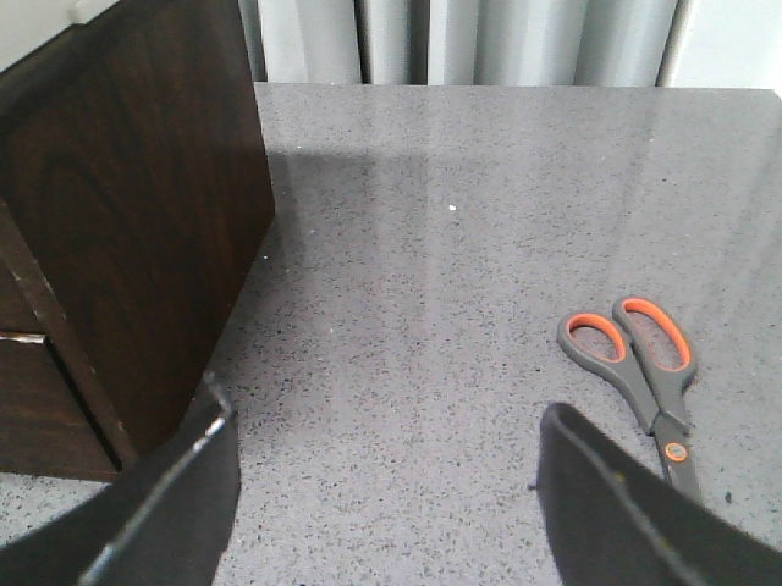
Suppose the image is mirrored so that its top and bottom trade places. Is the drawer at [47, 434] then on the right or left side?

Left

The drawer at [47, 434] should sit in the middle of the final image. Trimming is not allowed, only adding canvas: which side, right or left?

Left

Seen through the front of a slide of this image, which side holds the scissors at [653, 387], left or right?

Right

